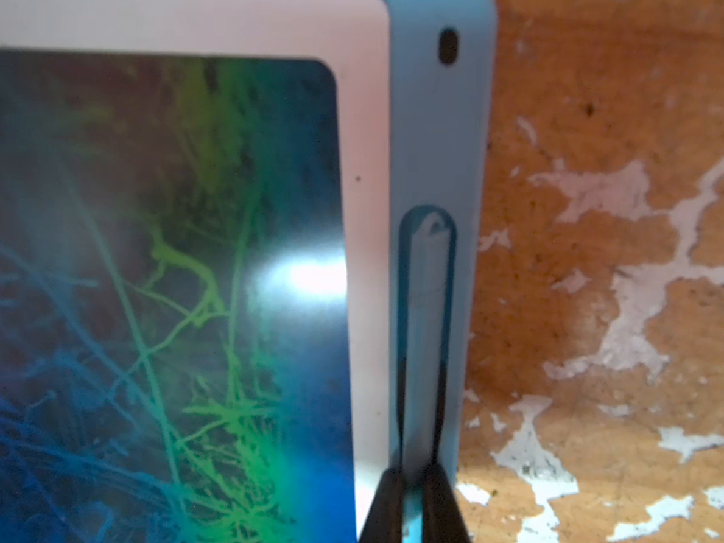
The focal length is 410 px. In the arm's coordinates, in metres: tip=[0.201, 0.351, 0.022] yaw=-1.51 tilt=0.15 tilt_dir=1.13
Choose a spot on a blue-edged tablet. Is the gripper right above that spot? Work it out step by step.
Blue-edged tablet: at (165, 171)
Spot straight below the gripper: (421, 470)
Offset right in the picture ≈ -0.046 m
Offset up in the picture ≈ 0.068 m
Picture right, in the arm's axes = (cos(yaw), sin(yaw)) = (cos(-1.51), sin(-1.51)) = (0.061, -0.998)
Picture up, in the arm's axes = (-sin(yaw), cos(yaw)) = (0.998, 0.061)
Move = offset right × picture right + offset up × picture up = -0.046 × (0.061, -0.998) + 0.068 × (0.998, 0.061) = (0.065, 0.050) m
Goal = tip + move = (0.201, 0.351) + (0.065, 0.050) = (0.266, 0.401) m
Length of the move = √(0.065² + 0.050²) = 0.082 m
Lined up (within 0.02 m)? 0.082 ≥ 0.02, so no
